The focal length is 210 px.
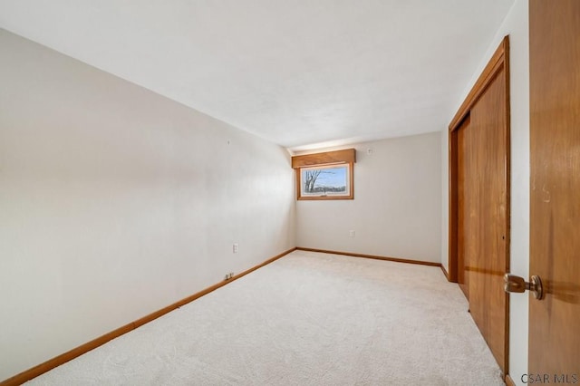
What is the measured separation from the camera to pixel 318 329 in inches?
72.1

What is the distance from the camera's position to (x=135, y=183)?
1915 millimetres

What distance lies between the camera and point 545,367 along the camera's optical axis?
63 cm

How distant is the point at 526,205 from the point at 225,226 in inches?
110

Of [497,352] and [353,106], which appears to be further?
[353,106]

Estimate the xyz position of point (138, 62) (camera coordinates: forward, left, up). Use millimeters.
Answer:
(1610, 1162, 995)

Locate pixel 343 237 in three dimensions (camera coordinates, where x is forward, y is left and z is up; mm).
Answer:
(4098, -1032, -874)

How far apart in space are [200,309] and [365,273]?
2.25 meters

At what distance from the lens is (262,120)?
281 cm

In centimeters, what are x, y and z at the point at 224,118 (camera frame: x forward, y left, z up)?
(276, 86, 98)

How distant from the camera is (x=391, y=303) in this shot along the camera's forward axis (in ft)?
7.36

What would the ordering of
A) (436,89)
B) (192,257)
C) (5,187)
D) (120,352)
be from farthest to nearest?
(192,257)
(436,89)
(120,352)
(5,187)

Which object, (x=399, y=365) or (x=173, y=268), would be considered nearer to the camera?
(x=399, y=365)

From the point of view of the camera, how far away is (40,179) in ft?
4.64

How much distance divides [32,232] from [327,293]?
2.59 m

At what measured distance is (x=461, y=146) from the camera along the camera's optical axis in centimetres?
254

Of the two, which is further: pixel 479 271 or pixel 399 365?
pixel 479 271

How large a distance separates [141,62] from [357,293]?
9.97 ft

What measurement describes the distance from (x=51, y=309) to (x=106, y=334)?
1.48 ft

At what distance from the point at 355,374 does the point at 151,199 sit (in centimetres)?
220

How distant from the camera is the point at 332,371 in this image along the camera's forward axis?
139cm

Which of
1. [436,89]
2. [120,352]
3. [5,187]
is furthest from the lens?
[436,89]

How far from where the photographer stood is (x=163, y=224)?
7.04 feet
